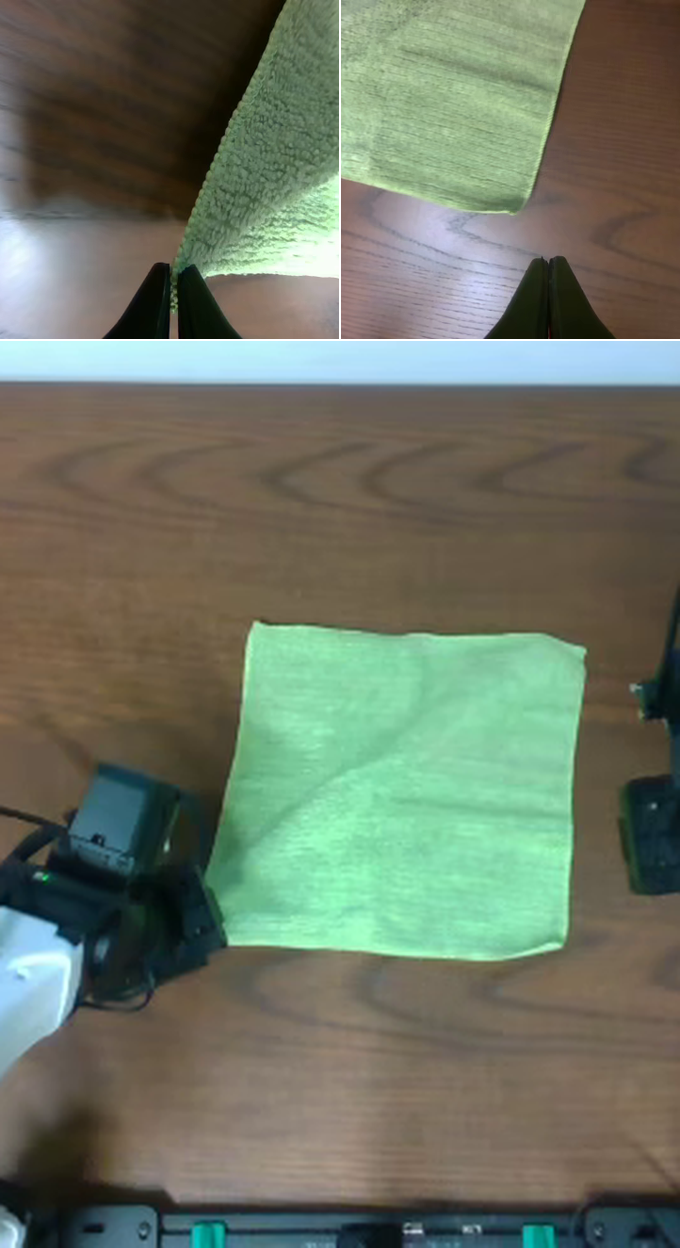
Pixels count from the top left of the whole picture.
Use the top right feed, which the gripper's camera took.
From this vantage point, how far off is the surface at (660, 283) in cm?
28.2
In three-dimensional space, how far apart are the surface at (643, 205) and the surface at (607, 284) in cm?
8.6
For the log: distance between the surface at (645, 291) and the surface at (485, 44) in cm?
27.6
does the camera sit more than 12 cm from the surface at (645, 291)
(Y/N)
Y
What is the distance between the camera and the surface at (485, 44) in cm?
27.1
What's the as-the-crow-flies distance from the surface at (377, 178) to the surface at (547, 133) in cm?
17.2
